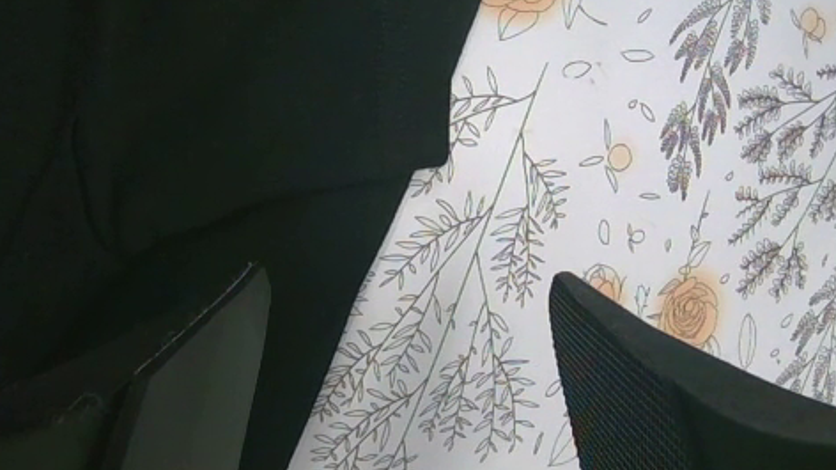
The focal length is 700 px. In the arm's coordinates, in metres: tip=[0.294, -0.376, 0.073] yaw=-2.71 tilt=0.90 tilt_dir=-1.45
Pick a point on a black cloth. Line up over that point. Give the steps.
Black cloth: pixel (165, 2)
Spot straight below the gripper: (349, 265)
Offset right in the image ≈ -0.047 m
Offset up in the image ≈ 0.065 m
Image right, in the arm's axes = (cos(yaw), sin(yaw)) = (cos(-2.71), sin(-2.71)) = (-0.908, -0.418)
Image up, in the arm's axes = (-sin(yaw), cos(yaw)) = (0.418, -0.908)
Move = offset right × image right + offset up × image up = -0.047 × (-0.908, -0.418) + 0.065 × (0.418, -0.908) = (0.070, -0.039) m
New position = tip + move = (0.294, -0.376) + (0.070, -0.039) = (0.364, -0.415) m
Length of the move = √(0.070² + (-0.039)²) = 0.080 m
Lined up already (within 0.02 m)? 0.080 ≥ 0.02, so no
